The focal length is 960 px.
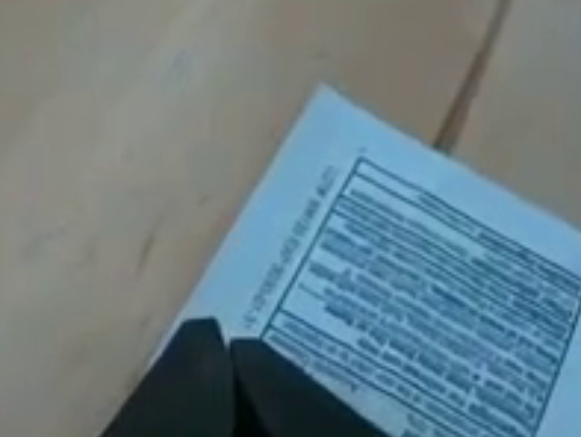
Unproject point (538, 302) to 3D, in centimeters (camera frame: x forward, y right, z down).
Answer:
(13.3, 3.2, 1.1)

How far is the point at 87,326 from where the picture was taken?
0.11 meters

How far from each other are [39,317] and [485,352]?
0.186 feet

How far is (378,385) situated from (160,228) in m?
0.03

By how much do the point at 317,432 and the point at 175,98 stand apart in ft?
0.21

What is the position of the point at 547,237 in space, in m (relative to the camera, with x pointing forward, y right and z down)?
(0.140, 0.035, 0.003)

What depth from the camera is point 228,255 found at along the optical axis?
123 mm

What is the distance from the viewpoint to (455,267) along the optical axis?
5.20 inches

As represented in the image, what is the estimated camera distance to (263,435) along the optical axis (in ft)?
0.28

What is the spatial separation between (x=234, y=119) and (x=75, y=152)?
23 millimetres

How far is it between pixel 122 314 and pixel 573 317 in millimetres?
60

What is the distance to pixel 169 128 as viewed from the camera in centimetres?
13.1

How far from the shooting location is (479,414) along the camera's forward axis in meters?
0.12

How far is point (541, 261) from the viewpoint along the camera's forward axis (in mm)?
137

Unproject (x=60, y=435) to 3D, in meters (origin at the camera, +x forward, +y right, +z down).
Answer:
(0.107, -0.027, 0.025)

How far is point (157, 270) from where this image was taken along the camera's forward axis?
0.395 feet

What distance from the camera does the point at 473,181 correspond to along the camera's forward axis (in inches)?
5.56
